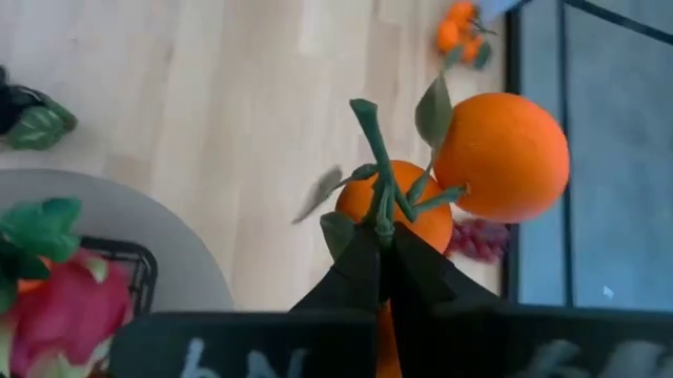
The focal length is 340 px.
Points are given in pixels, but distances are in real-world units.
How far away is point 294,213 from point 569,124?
1902mm

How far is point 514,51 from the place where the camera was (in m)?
0.543

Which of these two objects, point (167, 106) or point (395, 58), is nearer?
point (167, 106)

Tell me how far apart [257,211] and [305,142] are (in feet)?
0.340

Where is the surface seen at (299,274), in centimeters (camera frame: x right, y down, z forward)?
(-4.1, 10.3, 40.2)

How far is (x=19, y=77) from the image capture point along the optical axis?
0.330 metres

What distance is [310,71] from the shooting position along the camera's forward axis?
434 millimetres

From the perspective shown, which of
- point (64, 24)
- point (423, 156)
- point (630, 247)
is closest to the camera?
point (64, 24)

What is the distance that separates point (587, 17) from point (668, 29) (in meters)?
0.722

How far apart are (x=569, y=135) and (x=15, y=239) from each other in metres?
2.122

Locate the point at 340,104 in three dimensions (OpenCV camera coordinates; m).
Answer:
(0.008, -0.109, 0.444)

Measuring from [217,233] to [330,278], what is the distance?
13.15 inches

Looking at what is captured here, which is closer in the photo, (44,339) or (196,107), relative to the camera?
(44,339)

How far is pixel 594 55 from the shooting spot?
1904mm

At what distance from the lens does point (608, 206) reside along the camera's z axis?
1.781m

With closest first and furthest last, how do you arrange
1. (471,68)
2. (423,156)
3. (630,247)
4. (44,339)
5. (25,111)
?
(44,339) → (25,111) → (423,156) → (471,68) → (630,247)

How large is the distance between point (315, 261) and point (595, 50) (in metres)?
2.303

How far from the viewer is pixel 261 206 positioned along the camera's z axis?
396mm

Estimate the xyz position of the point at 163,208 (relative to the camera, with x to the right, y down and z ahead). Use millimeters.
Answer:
(-182, 22, 360)

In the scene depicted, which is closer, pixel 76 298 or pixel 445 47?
pixel 76 298

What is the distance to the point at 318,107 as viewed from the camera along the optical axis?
432mm

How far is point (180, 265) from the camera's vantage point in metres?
0.360

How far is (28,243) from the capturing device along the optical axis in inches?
7.87
